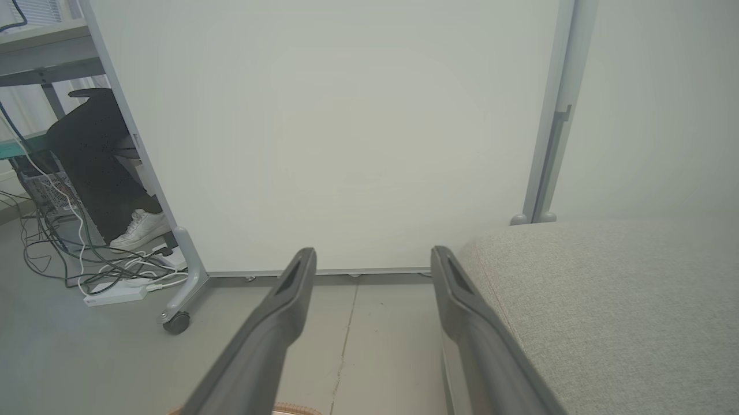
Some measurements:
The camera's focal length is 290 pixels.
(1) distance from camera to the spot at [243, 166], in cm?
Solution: 73.7cm, roughly.
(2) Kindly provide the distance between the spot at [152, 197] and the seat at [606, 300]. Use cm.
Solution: Close to 168.3cm.
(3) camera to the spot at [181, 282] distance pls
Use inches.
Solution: Roughly 40.5in.
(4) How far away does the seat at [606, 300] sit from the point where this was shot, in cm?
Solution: I'd estimate 29.8cm.
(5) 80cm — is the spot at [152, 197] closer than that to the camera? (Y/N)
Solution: N
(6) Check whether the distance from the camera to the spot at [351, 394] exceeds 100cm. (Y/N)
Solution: N
